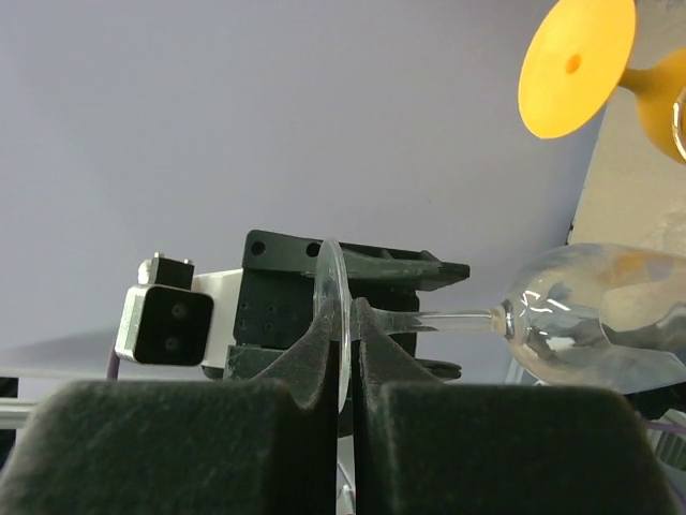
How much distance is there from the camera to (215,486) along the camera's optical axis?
0.03 metres

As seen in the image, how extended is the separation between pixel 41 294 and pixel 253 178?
1.239 feet

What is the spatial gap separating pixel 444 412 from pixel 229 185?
639 millimetres

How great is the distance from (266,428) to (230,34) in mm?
641

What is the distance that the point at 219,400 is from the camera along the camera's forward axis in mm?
34

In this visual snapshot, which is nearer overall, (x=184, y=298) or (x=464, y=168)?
(x=184, y=298)

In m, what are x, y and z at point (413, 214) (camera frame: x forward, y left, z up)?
(0.676, -0.101, 0.079)

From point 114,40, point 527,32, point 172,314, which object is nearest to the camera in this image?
point 172,314

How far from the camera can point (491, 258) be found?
2.361 feet

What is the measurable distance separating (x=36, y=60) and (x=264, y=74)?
0.29 metres

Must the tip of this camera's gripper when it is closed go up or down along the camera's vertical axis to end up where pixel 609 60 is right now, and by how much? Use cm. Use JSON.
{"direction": "up", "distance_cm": 10.8}

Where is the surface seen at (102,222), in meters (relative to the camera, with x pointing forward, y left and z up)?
(0.624, 0.370, 0.061)

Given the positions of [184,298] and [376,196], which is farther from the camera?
[376,196]

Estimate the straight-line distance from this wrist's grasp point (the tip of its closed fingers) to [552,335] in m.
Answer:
0.09

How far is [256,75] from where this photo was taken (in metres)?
0.59

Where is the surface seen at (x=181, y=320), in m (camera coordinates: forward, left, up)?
(0.232, 0.093, -0.032)

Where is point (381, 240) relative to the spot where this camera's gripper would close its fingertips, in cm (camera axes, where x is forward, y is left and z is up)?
(53.8, -5.1, 5.2)

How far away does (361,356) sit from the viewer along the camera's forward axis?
9.3cm

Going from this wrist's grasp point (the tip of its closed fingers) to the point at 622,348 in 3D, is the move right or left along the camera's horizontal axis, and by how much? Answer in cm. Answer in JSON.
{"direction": "right", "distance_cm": 11.2}

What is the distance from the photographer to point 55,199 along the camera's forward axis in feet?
1.97

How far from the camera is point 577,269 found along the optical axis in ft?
0.59

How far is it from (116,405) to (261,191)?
0.63 meters

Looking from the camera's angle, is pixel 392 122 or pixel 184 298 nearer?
pixel 184 298

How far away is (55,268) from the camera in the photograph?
63.6 centimetres

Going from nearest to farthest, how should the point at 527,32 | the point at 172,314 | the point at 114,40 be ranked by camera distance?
the point at 172,314, the point at 114,40, the point at 527,32

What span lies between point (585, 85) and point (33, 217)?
703 mm

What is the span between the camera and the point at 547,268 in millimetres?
188
